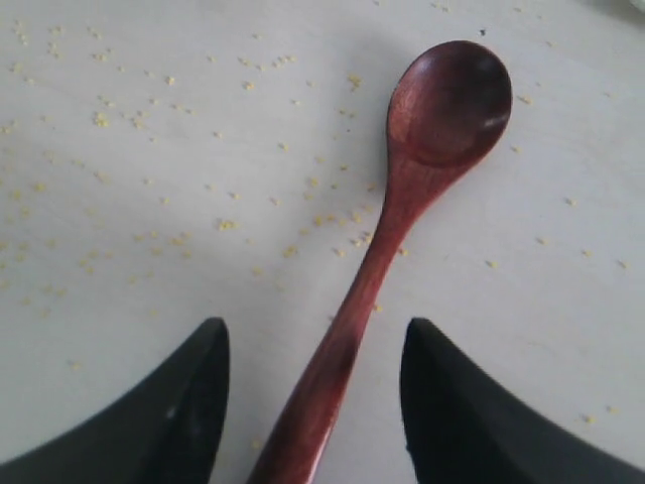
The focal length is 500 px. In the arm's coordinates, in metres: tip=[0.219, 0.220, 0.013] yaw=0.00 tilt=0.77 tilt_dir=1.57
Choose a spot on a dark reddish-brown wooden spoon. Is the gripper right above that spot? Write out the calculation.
Dark reddish-brown wooden spoon: at (448, 115)
Going straight down, the gripper lands at: (317, 362)
Error right in the picture ~ 0.045 m
Error up in the picture ~ 0.087 m
Picture right, in the arm's axes = (cos(yaw), sin(yaw)) = (cos(0.00), sin(0.00)) = (1.000, 0.000)
Picture up, in the arm's axes = (-sin(yaw), cos(yaw)) = (0.000, 1.000)
Move = error right * picture right + error up * picture up = 0.045 * (1.000, 0.000) + 0.087 * (0.000, 1.000) = (0.045, 0.087) m
Target = tip + move = (0.219, 0.220) + (0.045, 0.087) = (0.264, 0.307) m
Distance to move = sqrt(0.045**2 + 0.087**2) = 0.098 m
Lined up (within 0.02 m)? 0.098 >= 0.02, so no
